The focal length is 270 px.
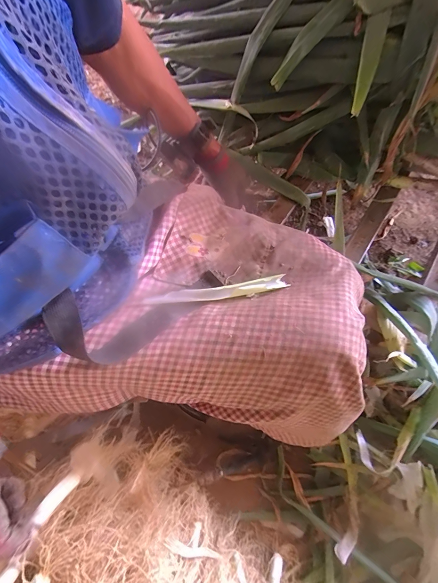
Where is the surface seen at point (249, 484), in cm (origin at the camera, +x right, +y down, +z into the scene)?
(7.6, 48.2, 68.7)

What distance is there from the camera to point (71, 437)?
61.3 centimetres

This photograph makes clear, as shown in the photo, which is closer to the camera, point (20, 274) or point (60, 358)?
point (20, 274)

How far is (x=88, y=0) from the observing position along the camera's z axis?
0.842 feet

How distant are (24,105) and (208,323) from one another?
0.769ft

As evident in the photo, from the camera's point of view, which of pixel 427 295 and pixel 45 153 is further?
pixel 427 295

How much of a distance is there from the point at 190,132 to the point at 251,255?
247 millimetres

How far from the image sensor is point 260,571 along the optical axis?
584mm

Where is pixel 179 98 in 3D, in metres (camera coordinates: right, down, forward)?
(-0.059, -0.291, 0.412)

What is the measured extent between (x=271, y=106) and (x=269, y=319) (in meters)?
0.453

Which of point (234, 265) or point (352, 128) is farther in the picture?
point (352, 128)

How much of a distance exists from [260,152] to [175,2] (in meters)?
0.391

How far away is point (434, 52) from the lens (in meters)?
0.425

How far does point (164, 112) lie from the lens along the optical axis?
0.415 metres

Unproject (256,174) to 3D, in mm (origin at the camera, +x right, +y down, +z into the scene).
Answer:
(83, -258, 605)

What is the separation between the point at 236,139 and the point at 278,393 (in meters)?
0.526

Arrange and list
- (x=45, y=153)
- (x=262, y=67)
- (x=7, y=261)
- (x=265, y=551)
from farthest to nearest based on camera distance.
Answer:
1. (x=265, y=551)
2. (x=262, y=67)
3. (x=7, y=261)
4. (x=45, y=153)

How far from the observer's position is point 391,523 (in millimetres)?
622

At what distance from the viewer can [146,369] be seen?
0.310 metres

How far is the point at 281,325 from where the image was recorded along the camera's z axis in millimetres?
310

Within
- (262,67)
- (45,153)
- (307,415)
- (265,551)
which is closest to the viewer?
(45,153)

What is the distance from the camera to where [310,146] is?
0.599 m

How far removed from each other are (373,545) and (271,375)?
2.188 feet
